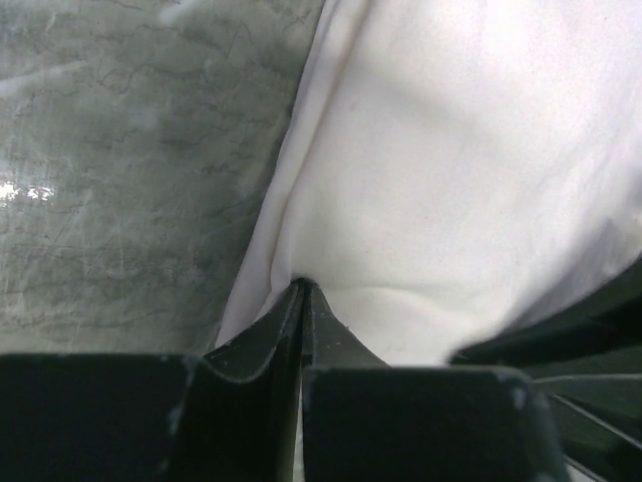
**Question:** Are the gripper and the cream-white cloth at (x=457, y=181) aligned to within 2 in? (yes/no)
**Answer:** no

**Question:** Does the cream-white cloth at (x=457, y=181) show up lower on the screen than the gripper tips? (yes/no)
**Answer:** no

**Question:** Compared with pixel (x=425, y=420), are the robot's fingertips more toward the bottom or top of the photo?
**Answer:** top

